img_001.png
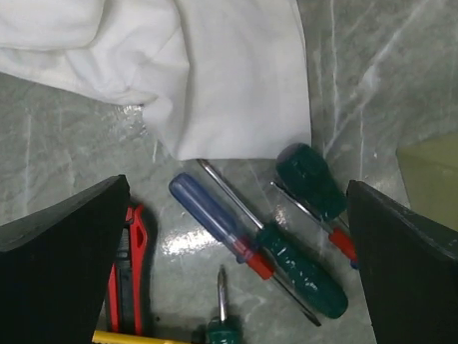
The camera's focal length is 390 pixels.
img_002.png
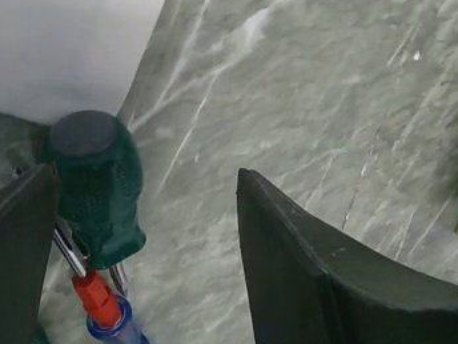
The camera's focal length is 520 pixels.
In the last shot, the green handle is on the left.
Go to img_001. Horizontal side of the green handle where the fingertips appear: left
